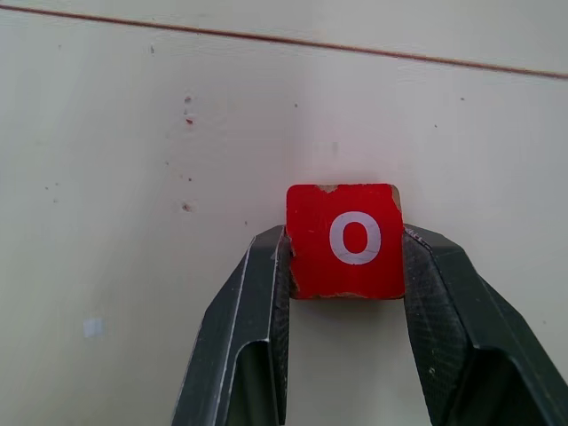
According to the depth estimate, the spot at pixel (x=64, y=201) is 112 mm from the camera.
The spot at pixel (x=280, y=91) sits 121 mm from the camera.
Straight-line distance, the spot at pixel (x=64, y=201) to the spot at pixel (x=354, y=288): 94 mm.
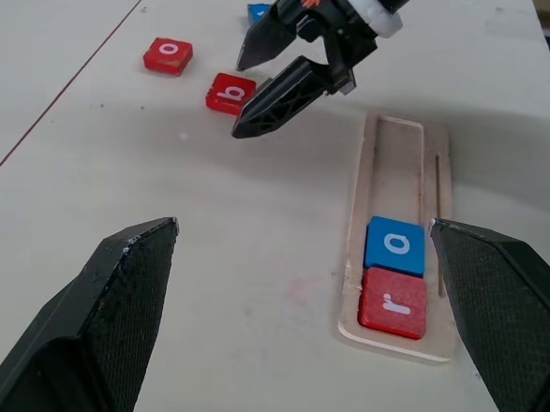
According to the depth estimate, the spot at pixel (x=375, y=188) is 230 mm from the camera.
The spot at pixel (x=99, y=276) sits 66 mm from the camera.
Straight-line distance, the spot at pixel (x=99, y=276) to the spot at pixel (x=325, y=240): 155 mm.
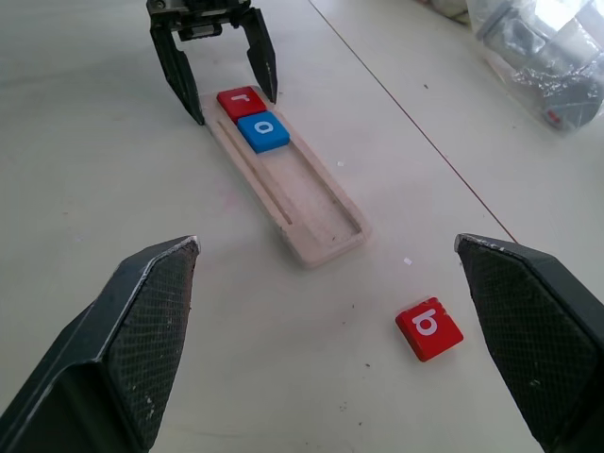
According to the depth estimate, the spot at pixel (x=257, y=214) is 249 mm from the camera.
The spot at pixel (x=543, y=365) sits 67 mm from the camera.
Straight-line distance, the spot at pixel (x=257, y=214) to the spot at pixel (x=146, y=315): 182 mm.
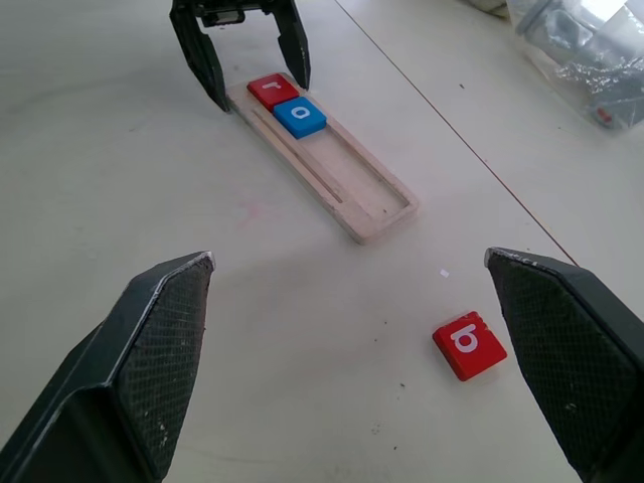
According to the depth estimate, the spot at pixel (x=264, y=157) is 281 mm from the camera.
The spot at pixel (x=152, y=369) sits 65 mm from the camera.
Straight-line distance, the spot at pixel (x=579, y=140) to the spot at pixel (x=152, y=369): 405 mm.
